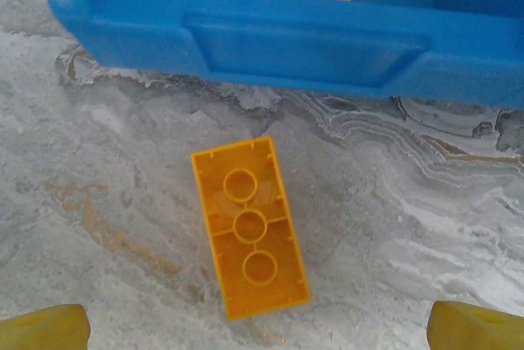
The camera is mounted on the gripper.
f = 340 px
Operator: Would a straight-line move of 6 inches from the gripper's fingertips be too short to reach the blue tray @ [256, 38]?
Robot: Nope.
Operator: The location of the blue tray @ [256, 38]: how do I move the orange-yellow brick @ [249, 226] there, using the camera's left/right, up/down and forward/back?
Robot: Right by 0.1 inches, up by 2.4 inches, back by 1.0 inches.
